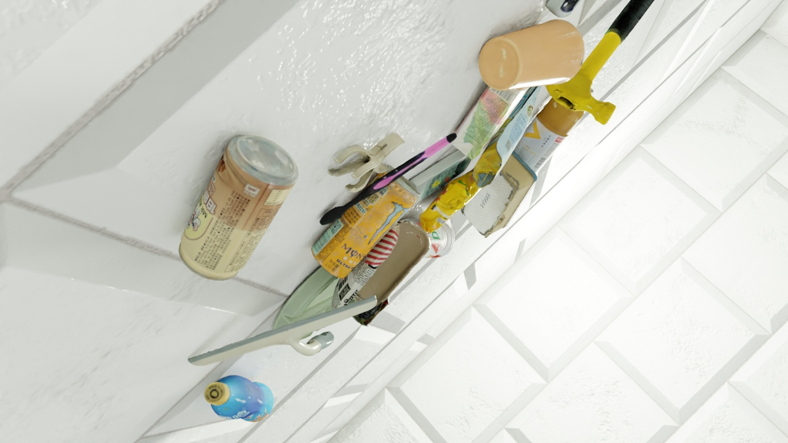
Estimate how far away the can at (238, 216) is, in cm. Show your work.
Edge pixels: (272, 141), (202, 276)
Real span ≈ 12.4 cm
Span in pixels = √((272 - 202)² + (276 - 141)²) = 152 px
Focal length ≈ 560 px
Distance = focal length · real span / span in pixels = 560 · 12.4 / 152 = 45.7 cm
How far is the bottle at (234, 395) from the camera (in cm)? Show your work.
Edge pixels: (204, 393), (273, 402)
Real span ≈ 10.8 cm
Span in pixels = √((273 - 204)² + (402 - 393)²) = 70 px
Distance = focal length · real span / span in pixels = 560 · 10.8 / 70 = 86.4 cm
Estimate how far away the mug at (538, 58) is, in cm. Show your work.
Edge pixels: (480, 74), (584, 43)
Real span ≈ 12.8 cm
Span in pixels = √((584 - 480)² + (74 - 43)²) = 109 px
Distance = focal length · real span / span in pixels = 560 · 12.8 / 109 = 65.8 cm
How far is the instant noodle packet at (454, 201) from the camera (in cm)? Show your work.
Edge pixels: (474, 172), (420, 226)
Real span ≈ 12.2 cm
Span in pixels = √((474 - 420)² + (226 - 172)²) = 76 px
Distance = focal length · real span / span in pixels = 560 · 12.2 / 76 = 89.9 cm
